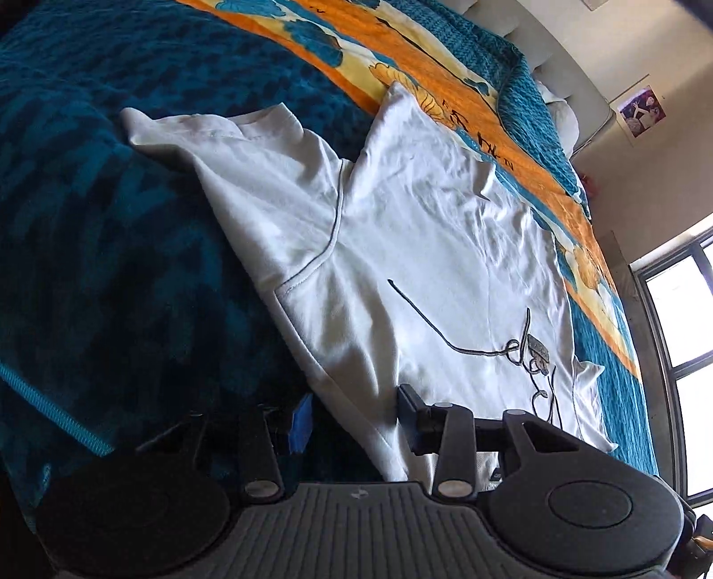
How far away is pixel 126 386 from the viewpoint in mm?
112

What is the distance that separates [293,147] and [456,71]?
3.964 feet

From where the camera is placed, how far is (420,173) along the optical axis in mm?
375

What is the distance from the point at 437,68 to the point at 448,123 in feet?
1.690

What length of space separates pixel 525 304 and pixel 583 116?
1.810 metres

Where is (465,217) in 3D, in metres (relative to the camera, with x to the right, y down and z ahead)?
(0.133, -0.123, 0.396)

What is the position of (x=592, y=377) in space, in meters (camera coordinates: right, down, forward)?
(0.345, 0.096, 0.403)

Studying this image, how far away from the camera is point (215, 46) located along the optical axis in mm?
239

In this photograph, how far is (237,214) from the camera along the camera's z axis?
0.158 m

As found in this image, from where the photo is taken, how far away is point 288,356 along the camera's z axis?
0.159m

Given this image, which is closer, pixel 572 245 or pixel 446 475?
pixel 446 475

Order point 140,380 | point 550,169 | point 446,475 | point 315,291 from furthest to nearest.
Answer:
1. point 550,169
2. point 315,291
3. point 140,380
4. point 446,475

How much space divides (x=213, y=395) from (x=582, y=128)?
215.2 centimetres

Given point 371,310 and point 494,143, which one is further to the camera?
point 494,143

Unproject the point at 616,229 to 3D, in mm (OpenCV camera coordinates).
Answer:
(1594, -526, 1571)

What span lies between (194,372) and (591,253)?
1.119m

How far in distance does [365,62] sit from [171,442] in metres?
0.571

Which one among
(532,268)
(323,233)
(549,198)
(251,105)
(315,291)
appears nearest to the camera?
(315,291)

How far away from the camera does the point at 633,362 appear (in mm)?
681

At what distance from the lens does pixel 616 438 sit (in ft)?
1.456

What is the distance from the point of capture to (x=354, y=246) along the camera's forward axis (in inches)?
8.88

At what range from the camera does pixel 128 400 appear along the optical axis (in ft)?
0.363

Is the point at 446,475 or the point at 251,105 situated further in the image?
the point at 251,105
